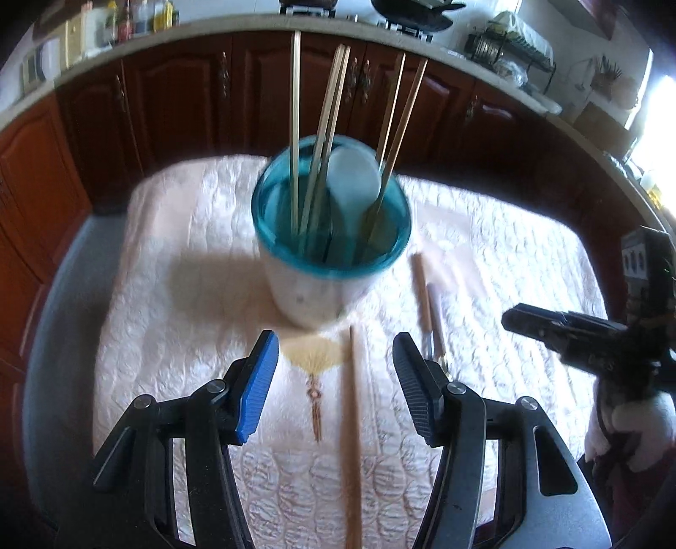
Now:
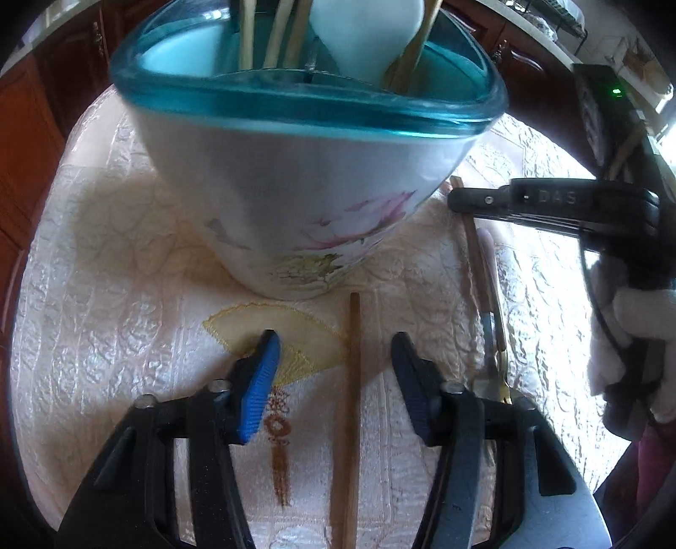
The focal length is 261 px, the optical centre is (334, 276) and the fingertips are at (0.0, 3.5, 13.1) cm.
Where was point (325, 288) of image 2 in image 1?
[337, 323]
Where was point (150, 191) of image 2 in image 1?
[228, 262]
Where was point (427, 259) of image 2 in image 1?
[393, 304]
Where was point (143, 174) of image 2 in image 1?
[219, 250]
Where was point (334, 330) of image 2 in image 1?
[341, 345]
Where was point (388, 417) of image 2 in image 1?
[373, 388]
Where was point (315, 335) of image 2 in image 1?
[332, 348]
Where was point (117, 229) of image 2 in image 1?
[207, 287]
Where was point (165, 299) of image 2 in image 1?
[248, 331]
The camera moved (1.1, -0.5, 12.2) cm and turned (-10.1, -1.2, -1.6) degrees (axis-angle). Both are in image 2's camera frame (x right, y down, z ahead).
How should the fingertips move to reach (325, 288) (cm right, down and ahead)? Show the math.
In image 1: (337, 323)
Lens distortion: too large to triangulate
Depth ≈ 12.3 cm
Right of the camera = (x - centre x) · depth / focal length = (325 - 334) · 12.3 / 261 = -0.4 cm
Down from the camera = (y - centre y) · depth / focal length = (288 - 276) · 12.3 / 261 = 0.6 cm
From the fingertips = (right, down, depth) - fingertips = (-0.4, 0.6, 12.3) - (0.0, 3.5, 13.1) = (-0.4, -2.9, -0.8) cm
Between the fingers? no
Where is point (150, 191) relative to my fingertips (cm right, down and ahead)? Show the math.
In image 1: (228, 262)
Lens distortion: too large to triangulate
Depth ≈ 13.0 cm
Right of the camera ≈ -11.8 cm
Down from the camera ≈ -5.5 cm
From the fingertips = (right, down, depth) - fingertips = (-11.8, -5.5, 13.0) - (0.0, 3.5, 13.1) = (-11.8, -9.0, -0.1) cm
Between the fingers? no
